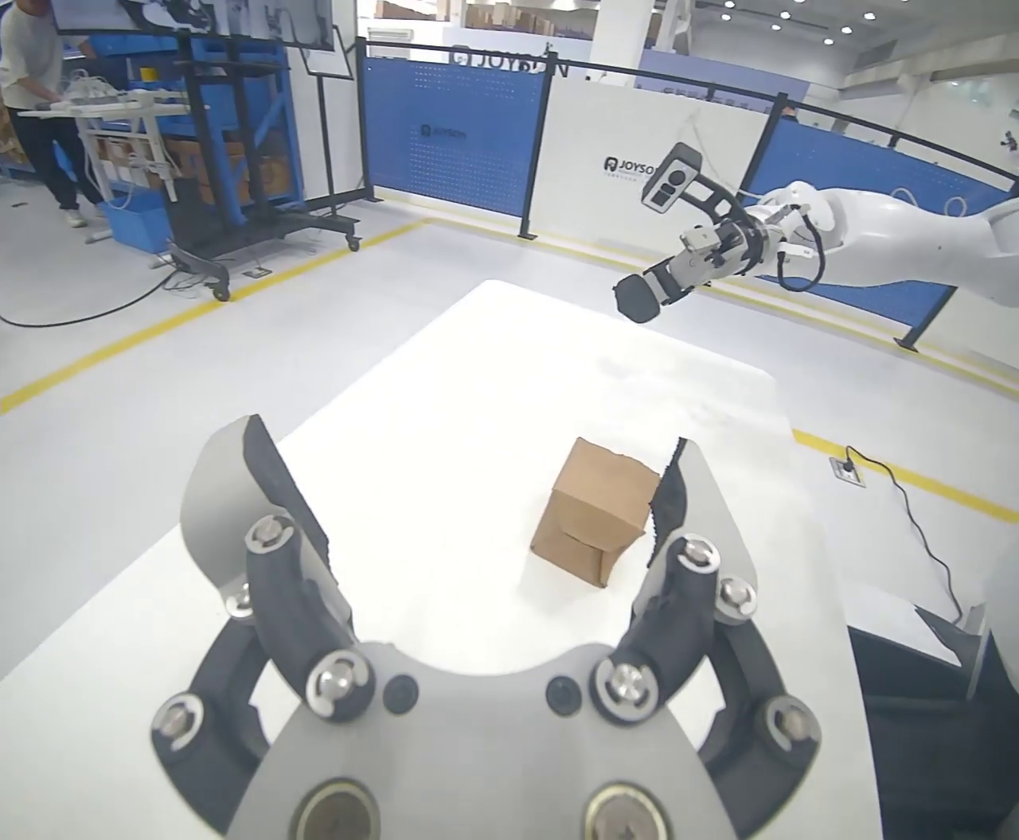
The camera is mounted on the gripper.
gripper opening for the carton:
73 mm
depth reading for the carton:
289 mm
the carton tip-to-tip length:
116 mm
